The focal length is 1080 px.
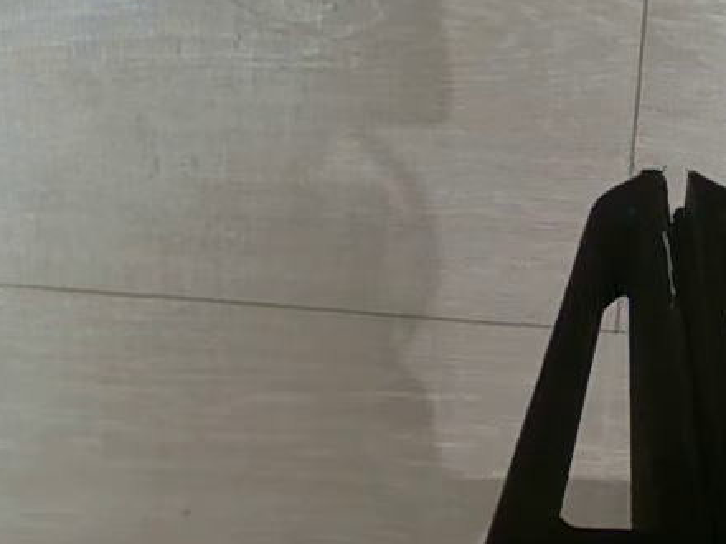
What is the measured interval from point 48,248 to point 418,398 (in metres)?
0.189

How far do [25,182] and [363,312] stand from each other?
0.168 metres

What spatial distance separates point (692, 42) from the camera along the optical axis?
0.453 m

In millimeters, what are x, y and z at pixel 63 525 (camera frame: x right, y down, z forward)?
(-150, 130, 597)

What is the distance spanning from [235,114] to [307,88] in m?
0.036

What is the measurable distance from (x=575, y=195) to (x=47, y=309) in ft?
0.858

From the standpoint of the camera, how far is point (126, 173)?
0.528m

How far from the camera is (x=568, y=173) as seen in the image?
482mm

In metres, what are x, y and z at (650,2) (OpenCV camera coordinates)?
(0.124, -0.117, 0.452)

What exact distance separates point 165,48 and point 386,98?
0.331 ft

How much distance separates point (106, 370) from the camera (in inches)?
22.15

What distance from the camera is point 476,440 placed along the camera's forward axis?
20.91 inches

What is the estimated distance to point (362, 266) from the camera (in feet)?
1.696

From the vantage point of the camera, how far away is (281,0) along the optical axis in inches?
19.18

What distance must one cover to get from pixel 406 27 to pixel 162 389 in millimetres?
217

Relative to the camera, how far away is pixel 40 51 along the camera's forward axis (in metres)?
0.519

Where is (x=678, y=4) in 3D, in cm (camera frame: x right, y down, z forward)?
(13.6, -11.7, 44.9)

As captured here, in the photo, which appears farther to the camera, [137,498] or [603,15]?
[137,498]

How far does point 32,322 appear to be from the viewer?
0.563 m
